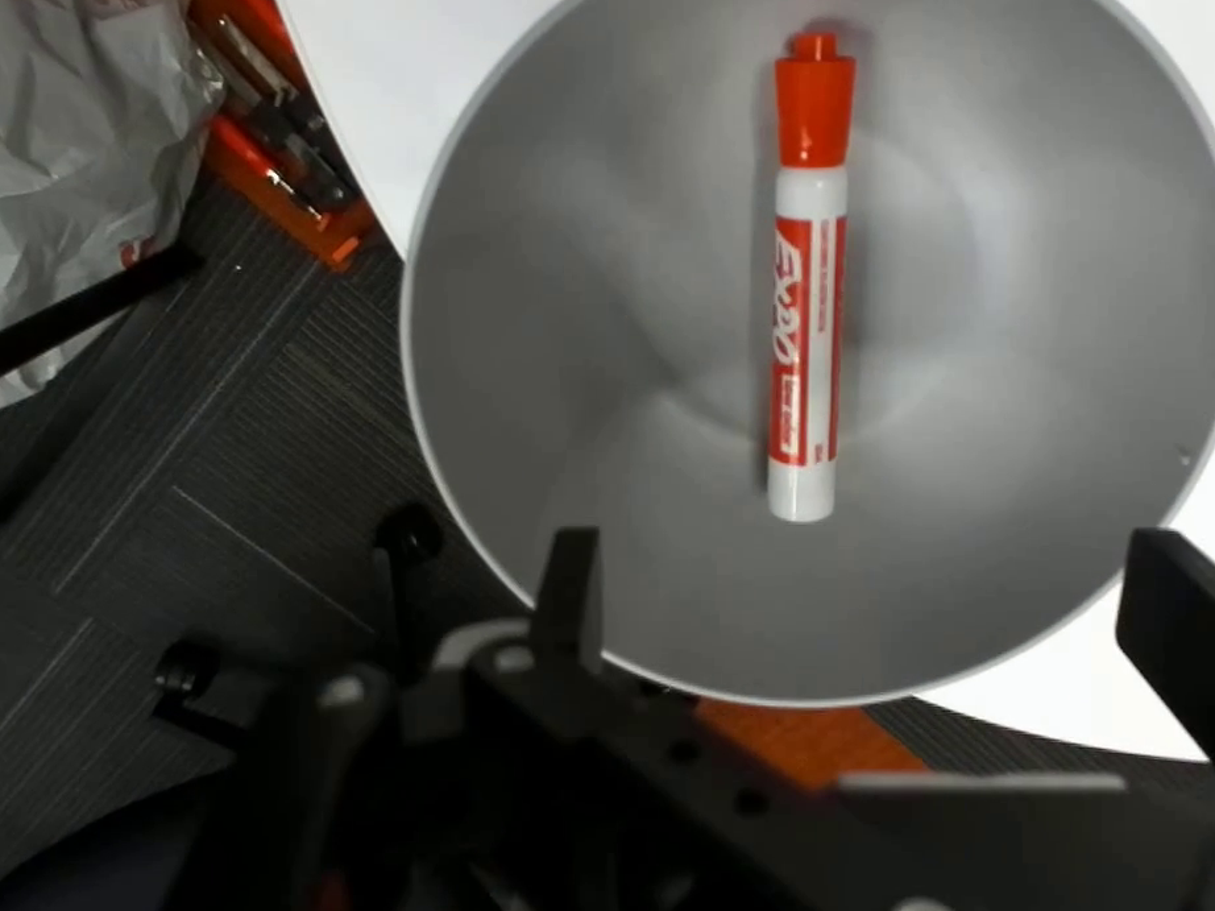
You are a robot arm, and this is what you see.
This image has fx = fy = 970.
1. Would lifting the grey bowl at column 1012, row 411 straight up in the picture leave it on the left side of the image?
No.
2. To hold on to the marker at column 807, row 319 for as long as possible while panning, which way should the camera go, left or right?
Right.
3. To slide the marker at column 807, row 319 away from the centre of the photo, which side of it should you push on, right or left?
Left.
